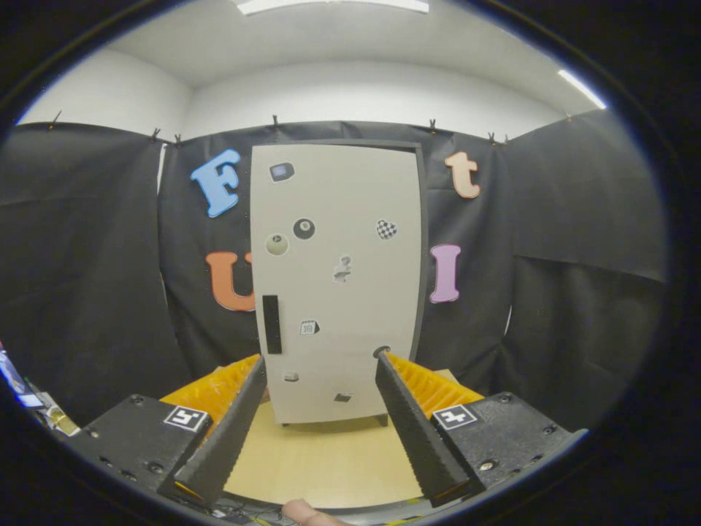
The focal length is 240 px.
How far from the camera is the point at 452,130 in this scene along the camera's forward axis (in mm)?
1142

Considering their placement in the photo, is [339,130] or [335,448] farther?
[339,130]

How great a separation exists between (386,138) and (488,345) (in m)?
1.442

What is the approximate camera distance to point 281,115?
1.128 m

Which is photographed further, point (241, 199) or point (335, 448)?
point (241, 199)

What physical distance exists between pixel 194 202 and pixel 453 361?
174.2 cm

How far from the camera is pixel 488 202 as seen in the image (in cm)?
114.2

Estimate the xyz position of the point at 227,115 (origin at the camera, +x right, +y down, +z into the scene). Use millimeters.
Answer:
(-735, -1119, 1105)

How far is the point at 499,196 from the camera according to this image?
1138 millimetres

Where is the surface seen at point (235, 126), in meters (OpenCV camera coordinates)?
(-0.658, -0.984, 1.114)

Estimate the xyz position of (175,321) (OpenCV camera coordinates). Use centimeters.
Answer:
(-88.4, 33.9, 95.1)

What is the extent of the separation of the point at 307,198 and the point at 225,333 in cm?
91.6

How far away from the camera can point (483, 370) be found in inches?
46.35

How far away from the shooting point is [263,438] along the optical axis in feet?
1.749

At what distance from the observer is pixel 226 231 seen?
1021mm

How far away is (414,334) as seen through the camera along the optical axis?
21.64 inches

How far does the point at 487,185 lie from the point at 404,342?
1.145 m

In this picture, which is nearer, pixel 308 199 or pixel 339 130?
pixel 308 199

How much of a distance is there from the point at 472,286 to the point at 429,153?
2.733 ft

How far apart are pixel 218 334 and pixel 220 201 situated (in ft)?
2.490

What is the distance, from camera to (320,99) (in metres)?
1.133
